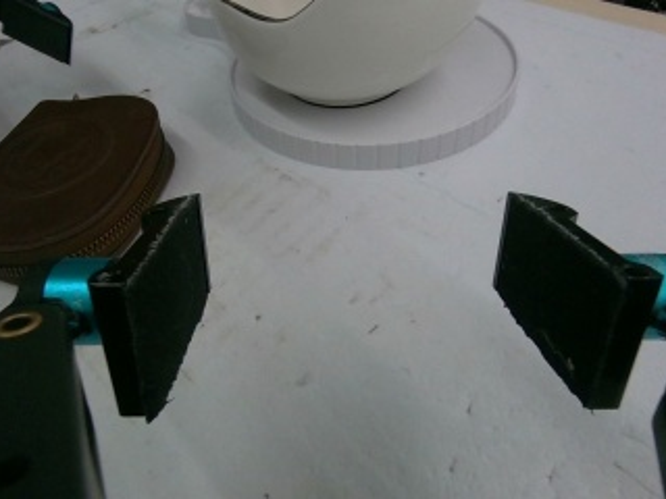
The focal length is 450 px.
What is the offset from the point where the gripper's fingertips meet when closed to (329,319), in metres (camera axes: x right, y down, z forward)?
(-0.006, 0.020, 0.060)

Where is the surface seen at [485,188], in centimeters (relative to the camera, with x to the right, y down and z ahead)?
(7.1, -2.9, 21.2)

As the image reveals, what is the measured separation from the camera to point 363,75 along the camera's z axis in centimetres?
20.6

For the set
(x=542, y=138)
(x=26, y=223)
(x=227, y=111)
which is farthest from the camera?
(x=227, y=111)

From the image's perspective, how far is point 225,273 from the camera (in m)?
0.189

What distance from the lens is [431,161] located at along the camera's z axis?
0.740 feet

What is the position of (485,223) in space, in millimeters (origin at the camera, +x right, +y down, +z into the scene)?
(66, -11, 199)

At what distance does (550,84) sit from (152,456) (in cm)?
27.2

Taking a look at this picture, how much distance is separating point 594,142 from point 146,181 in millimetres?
218

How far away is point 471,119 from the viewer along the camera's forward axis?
0.226 metres

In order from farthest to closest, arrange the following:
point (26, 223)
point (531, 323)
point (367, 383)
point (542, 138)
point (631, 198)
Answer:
point (542, 138)
point (631, 198)
point (26, 223)
point (367, 383)
point (531, 323)

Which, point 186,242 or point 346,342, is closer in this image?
point 186,242

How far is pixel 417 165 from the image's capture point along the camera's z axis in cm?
22.5

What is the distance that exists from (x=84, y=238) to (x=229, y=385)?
3.38 inches

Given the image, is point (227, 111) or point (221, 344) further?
point (227, 111)

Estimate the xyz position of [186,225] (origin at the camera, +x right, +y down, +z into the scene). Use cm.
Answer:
(-3.3, -0.5, 10.0)

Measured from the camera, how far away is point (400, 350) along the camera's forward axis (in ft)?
0.534

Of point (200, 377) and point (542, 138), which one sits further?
point (542, 138)

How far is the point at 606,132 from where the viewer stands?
0.764ft

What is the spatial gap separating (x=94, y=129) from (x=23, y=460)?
0.682 feet

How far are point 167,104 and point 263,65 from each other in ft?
0.319

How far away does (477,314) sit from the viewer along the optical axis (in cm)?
17.0

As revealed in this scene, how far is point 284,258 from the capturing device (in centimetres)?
19.2

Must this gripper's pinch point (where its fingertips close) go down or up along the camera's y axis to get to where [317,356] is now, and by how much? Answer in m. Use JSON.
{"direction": "down", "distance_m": 0.032}

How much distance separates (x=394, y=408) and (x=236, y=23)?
6.68 inches

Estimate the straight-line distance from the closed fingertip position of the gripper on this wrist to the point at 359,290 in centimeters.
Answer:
6.9

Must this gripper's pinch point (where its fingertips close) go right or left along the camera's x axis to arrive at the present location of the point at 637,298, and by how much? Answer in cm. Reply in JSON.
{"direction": "right", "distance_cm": 4.3}
